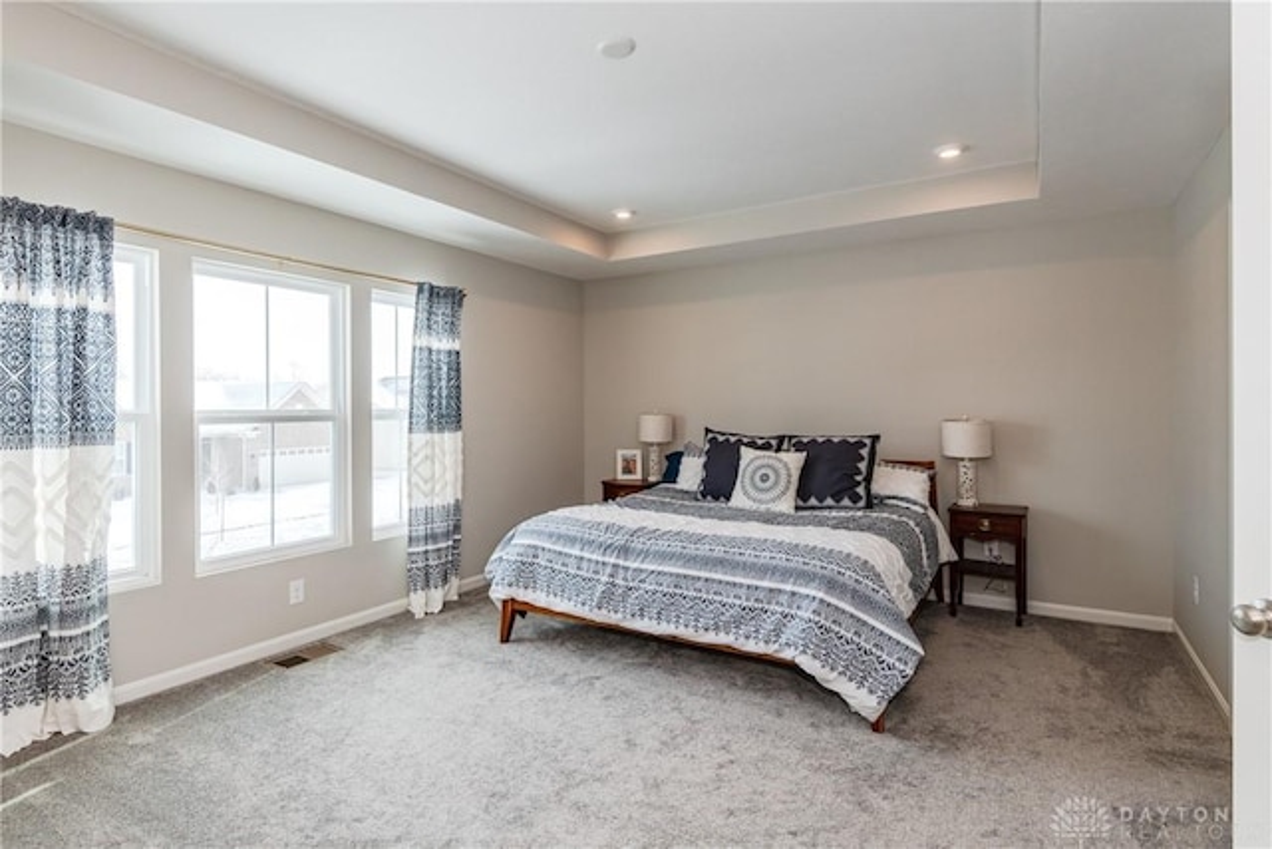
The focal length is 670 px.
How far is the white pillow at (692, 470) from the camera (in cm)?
463.7
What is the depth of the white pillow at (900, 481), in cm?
407.4
